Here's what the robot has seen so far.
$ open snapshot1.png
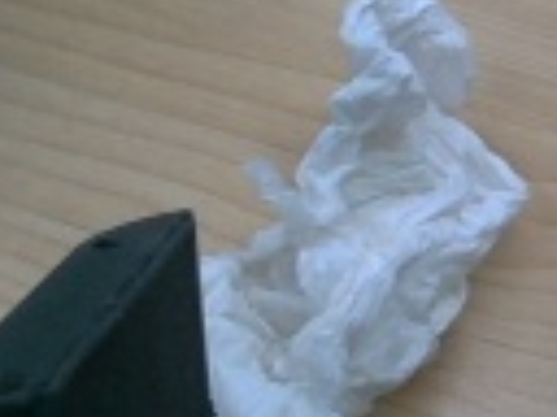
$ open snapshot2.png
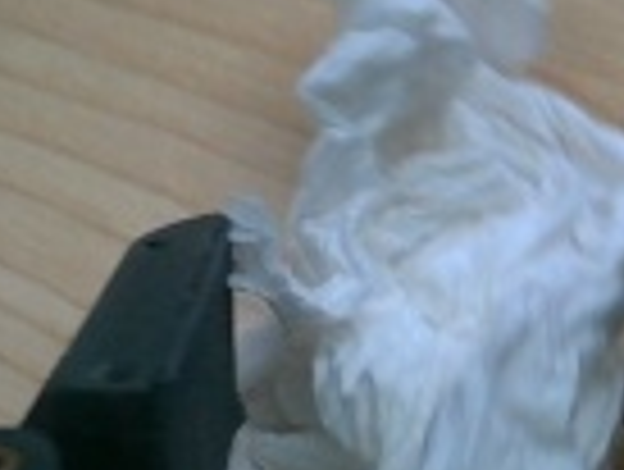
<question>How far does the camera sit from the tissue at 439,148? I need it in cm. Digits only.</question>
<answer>11.1</answer>
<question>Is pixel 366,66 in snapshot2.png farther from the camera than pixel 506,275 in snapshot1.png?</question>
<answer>no</answer>
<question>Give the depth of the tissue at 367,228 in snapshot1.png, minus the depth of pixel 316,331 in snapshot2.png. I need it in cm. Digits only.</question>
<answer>8.0</answer>
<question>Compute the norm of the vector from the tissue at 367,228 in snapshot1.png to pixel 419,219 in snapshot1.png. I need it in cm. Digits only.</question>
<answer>1.0</answer>
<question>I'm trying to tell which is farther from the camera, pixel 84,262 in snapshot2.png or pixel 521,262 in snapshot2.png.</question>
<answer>pixel 84,262 in snapshot2.png</answer>
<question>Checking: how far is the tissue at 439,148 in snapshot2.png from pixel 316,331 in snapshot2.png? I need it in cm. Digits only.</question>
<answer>2.9</answer>
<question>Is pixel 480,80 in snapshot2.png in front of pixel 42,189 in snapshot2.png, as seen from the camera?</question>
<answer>yes</answer>
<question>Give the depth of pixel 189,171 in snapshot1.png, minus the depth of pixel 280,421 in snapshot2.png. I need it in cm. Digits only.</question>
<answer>11.6</answer>
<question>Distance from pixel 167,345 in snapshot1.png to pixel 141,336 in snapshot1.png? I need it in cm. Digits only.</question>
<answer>0.7</answer>
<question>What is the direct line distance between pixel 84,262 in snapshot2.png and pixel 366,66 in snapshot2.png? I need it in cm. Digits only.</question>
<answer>4.7</answer>
